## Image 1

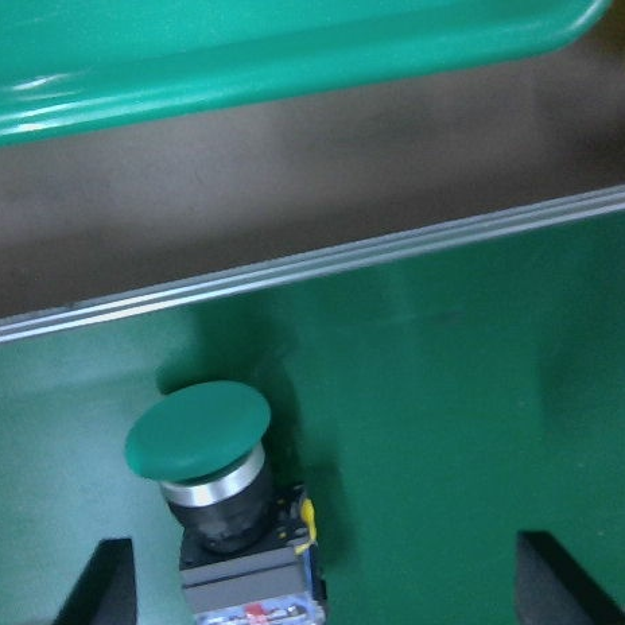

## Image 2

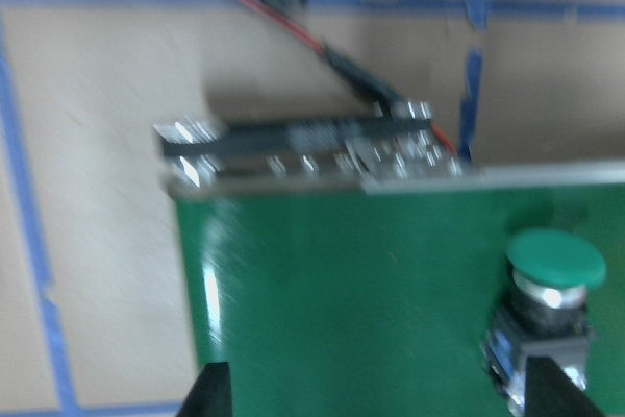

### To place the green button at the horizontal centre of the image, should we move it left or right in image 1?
right

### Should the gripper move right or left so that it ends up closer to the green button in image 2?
right

